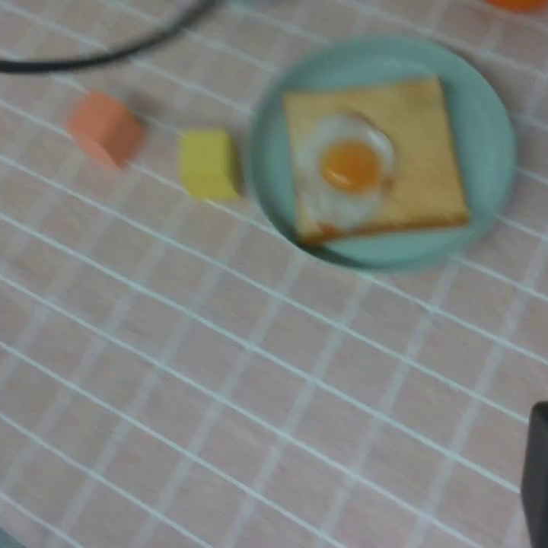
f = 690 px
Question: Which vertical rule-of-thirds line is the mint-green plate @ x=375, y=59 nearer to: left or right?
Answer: Right

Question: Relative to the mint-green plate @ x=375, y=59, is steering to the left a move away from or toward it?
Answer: Away from

